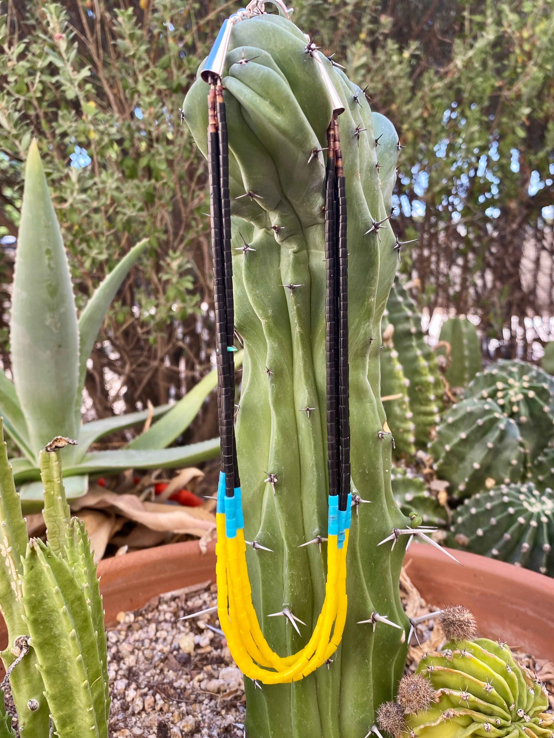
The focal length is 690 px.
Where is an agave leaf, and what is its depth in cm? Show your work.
Location: (43, 317)
Edge pixels: (35, 142), (48, 441)
Size in pixels = √((48 - 35)² + (441 - 142)²) = 299 px
Actual size ≈ 17.9 cm
Depth = focal length · actual size / size in pixels = 690 · 17.9 / 299 = 41.3 cm
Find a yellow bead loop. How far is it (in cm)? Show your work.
Location: (248, 622)
Edge pixels: (216, 551), (325, 660)
Size in pixels = √((325 - 216)² + (660 - 551)²) = 154 px
Actual size ≈ 6.3 cm
Depth = focal length · actual size / size in pixels = 690 · 6.3 / 154 = 28.2 cm
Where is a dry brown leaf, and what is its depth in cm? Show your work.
Location: (148, 511)
Edge pixels: (76, 499), (215, 526)
Size in pixels = √((215 - 76)² + (526 - 499)²) = 142 px
Actual size ≈ 8.9 cm
Depth = focal length · actual size / size in pixels = 690 · 8.9 / 142 = 43.2 cm
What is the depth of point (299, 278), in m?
0.285
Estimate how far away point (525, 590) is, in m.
0.370
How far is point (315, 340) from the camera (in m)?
0.291
